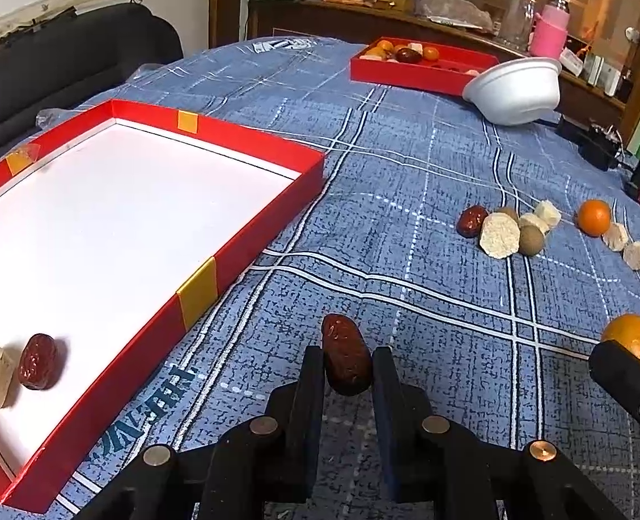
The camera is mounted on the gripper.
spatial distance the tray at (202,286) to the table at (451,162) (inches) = 9.9
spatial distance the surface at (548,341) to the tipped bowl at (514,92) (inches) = 12.3
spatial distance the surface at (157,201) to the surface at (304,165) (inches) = 4.1
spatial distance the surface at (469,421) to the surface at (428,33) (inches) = 34.3
